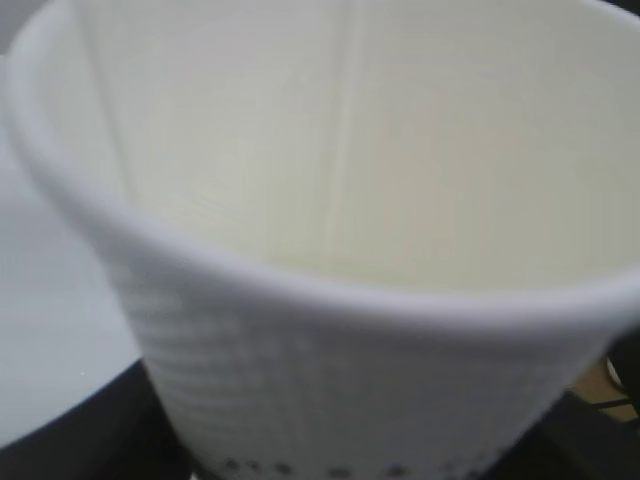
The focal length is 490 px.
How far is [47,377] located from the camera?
7.99 inches

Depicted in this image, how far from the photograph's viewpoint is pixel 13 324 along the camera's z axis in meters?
0.221

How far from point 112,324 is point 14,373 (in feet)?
0.136

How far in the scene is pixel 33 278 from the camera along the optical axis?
0.244m

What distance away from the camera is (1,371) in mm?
202

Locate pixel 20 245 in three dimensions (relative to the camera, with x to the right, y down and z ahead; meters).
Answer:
(-0.157, 0.011, 0.261)

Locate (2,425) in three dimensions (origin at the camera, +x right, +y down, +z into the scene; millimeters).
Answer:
(-118, 75, 185)

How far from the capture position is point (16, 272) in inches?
9.68

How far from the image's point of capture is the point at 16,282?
240 mm

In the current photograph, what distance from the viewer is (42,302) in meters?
0.233

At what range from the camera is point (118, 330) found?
0.740ft

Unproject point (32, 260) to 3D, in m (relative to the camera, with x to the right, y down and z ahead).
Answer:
(-0.147, 0.019, 0.254)

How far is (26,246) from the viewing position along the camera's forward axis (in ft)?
0.856
